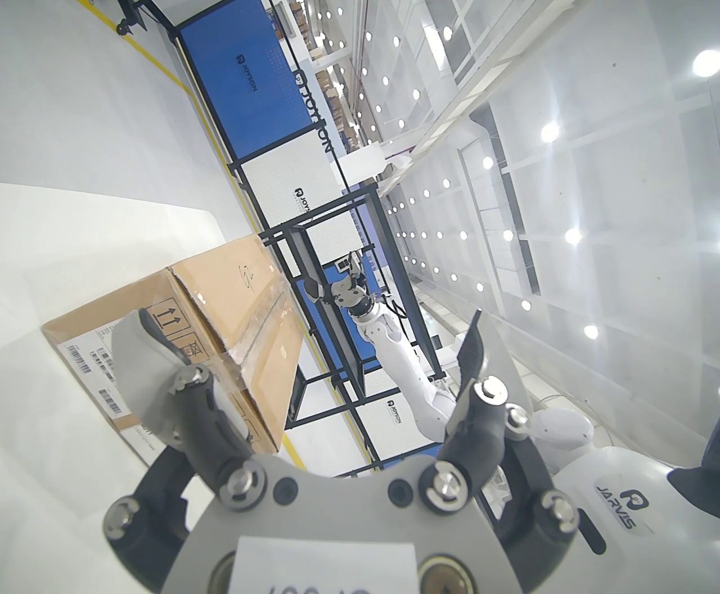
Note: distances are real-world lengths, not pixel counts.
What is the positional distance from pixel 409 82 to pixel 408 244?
3115 millimetres

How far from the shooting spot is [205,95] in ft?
9.010

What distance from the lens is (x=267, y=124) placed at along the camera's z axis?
9.261 ft

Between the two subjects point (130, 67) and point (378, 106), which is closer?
point (130, 67)

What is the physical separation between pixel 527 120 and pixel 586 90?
2.577ft

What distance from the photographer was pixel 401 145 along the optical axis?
4913 millimetres

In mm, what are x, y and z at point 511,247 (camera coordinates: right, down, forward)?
(2929, -956, 4625)

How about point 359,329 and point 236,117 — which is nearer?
point 359,329

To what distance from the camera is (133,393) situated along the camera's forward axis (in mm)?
81

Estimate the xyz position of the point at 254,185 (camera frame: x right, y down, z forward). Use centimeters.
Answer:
(-100.1, -130.2, 297.8)

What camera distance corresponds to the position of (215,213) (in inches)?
88.29

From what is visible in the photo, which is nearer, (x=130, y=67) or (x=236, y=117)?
(x=130, y=67)

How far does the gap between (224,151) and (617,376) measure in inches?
244.69

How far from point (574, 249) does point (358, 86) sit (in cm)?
505.4

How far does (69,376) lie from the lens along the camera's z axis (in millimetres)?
260

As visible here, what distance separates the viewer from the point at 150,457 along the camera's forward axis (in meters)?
0.309

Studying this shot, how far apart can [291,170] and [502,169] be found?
3.479 meters

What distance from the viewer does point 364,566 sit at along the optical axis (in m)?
0.047

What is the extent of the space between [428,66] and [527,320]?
15.271ft

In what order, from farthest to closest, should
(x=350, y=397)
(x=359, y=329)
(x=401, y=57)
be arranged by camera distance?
(x=401, y=57), (x=350, y=397), (x=359, y=329)

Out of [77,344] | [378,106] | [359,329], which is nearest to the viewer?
[77,344]

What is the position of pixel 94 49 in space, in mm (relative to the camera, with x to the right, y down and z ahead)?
(-1483, -1500, 1388)

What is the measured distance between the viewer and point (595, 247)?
3.494m
